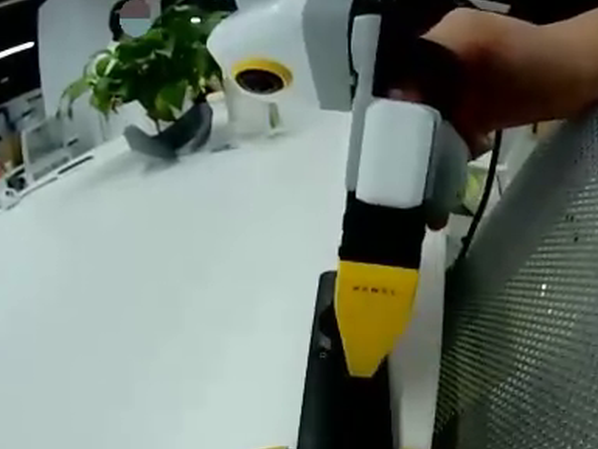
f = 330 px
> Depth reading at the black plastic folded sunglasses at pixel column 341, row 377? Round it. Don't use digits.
can't see any black plastic folded sunglasses
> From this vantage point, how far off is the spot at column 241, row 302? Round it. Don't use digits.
twenty-one centimetres
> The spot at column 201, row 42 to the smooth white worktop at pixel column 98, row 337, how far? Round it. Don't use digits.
fifty-five centimetres
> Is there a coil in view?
no
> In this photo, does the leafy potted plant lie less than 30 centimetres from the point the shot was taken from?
no
